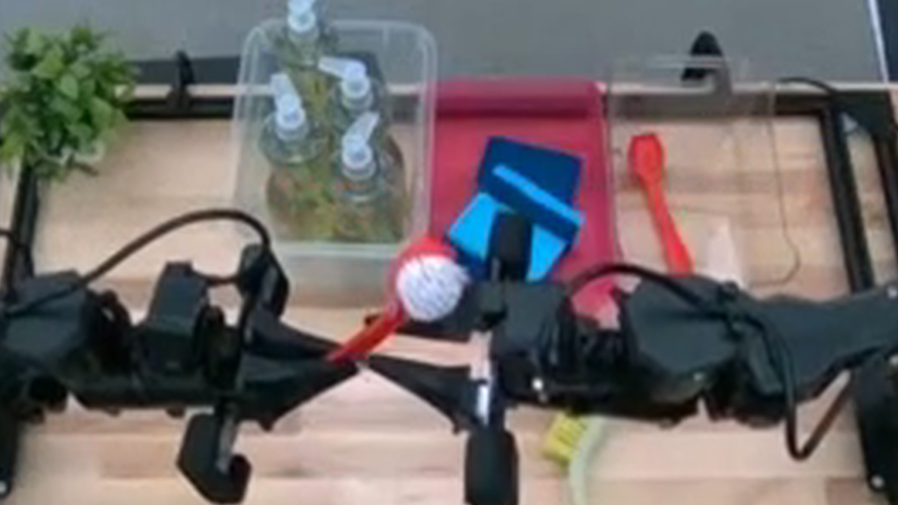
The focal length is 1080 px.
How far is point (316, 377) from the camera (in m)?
0.721
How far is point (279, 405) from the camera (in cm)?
73.8
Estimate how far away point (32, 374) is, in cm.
73.8
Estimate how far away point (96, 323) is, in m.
0.707
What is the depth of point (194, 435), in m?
0.686
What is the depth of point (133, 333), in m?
0.757
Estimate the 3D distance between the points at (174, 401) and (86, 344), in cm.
7.7
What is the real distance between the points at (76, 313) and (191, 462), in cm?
12.0
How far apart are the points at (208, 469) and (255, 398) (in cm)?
6.5
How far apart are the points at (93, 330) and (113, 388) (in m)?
0.062
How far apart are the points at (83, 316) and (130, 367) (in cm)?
6.4
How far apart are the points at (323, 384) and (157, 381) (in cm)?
11.4
